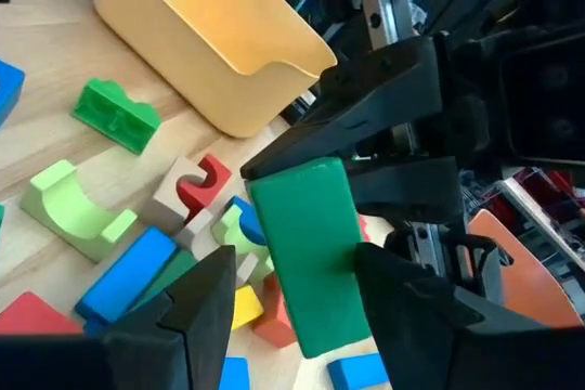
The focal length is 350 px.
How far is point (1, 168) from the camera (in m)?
0.226
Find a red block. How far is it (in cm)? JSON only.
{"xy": [28, 317], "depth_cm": 13.7}
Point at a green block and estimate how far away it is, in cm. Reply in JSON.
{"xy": [302, 196], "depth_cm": 11.1}
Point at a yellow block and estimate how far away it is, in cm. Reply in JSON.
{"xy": [247, 303], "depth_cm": 26.7}
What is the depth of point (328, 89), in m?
0.160
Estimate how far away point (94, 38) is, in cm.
36.5
